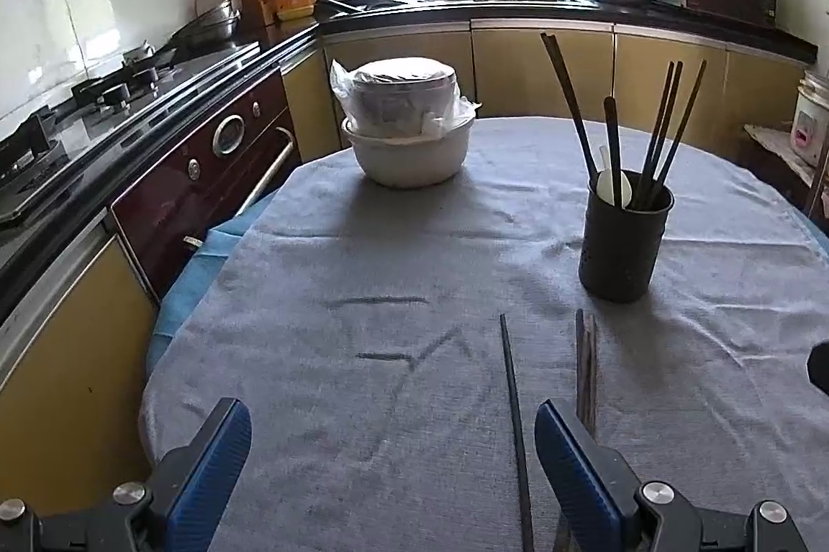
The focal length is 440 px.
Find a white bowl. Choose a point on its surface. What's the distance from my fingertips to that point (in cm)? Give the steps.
Where the fingertips would meet: pixel (389, 403), depth ~ 13.1 cm
White bowl: pixel (391, 162), depth ~ 54.6 cm
Ahead = object depth - fingertip depth = 54.6 - 13.1 = 41.5 cm
Right of the fingertips ~ 0.3 cm
Down from the fingertips ~ -19.4 cm
Straight-line distance = sqrt(ahead**2 + right**2 + down**2) = sqrt(41.5**2 + 0.3**2 + (-19.4)**2) = 45.8 cm
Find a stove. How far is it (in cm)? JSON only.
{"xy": [24, 156], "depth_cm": 46.6}
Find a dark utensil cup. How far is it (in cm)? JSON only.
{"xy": [619, 240], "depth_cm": 33.7}
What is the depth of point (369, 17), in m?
1.056
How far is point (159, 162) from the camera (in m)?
0.478
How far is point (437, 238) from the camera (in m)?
0.488
